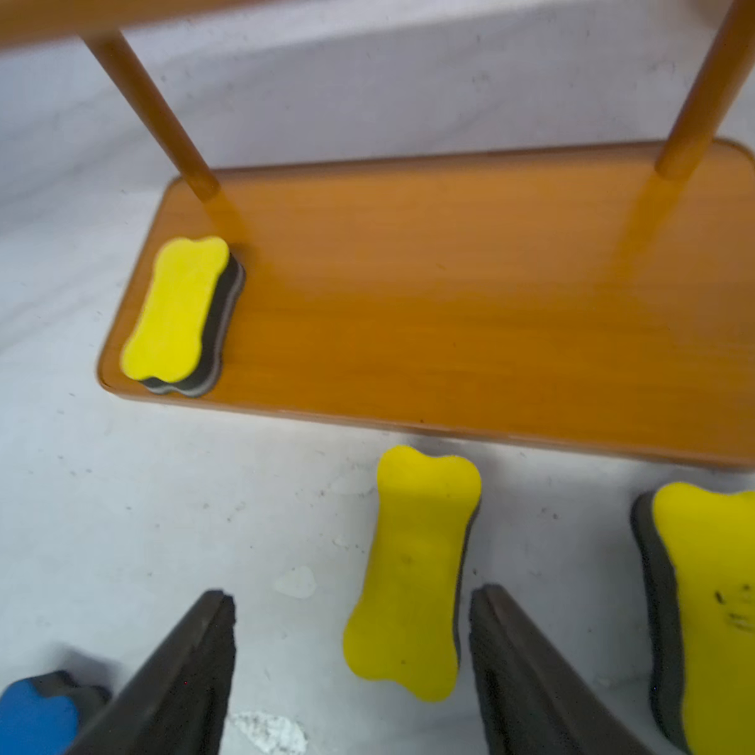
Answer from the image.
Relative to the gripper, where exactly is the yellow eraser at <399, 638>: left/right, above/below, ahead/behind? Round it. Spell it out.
Two centimetres right / four centimetres down / two centimetres forward

